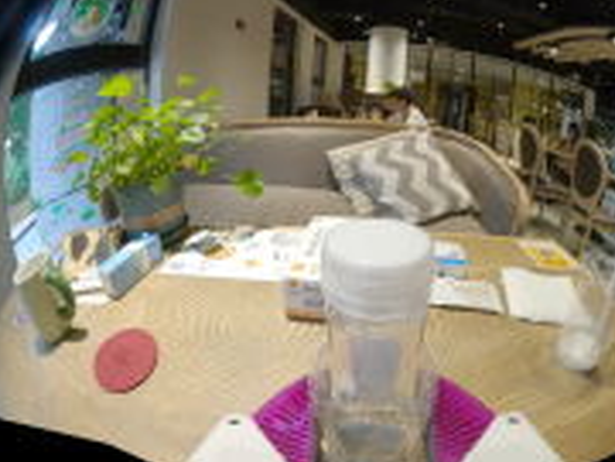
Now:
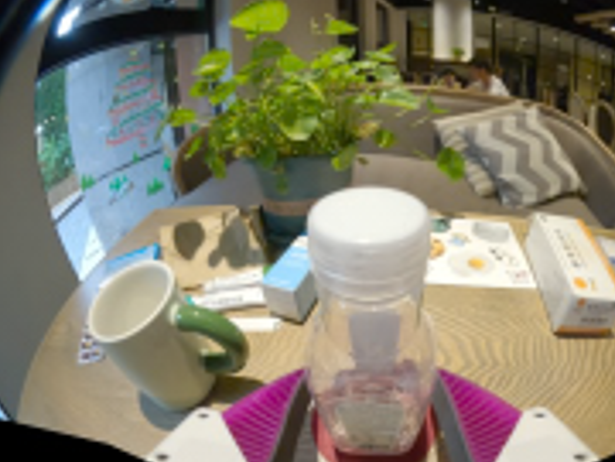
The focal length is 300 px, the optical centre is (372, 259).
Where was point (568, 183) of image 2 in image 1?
[457, 201]
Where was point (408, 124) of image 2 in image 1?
[304, 156]
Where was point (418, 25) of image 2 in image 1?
[357, 59]
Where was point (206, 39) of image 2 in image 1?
[141, 75]
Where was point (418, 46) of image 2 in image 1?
[355, 80]
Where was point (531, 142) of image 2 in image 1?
[415, 164]
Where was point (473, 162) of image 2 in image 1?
[357, 189]
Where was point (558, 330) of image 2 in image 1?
[287, 313]
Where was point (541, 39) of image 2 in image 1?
[476, 68]
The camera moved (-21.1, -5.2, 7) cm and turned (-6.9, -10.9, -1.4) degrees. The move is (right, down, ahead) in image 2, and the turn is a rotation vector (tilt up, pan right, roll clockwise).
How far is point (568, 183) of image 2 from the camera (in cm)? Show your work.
In image 1: (457, 201)
Lens distortion: too large to triangulate
Depth: about 93.8 cm
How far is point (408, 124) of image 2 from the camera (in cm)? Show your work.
In image 1: (304, 156)
Lens distortion: too large to triangulate
Depth: about 120.7 cm
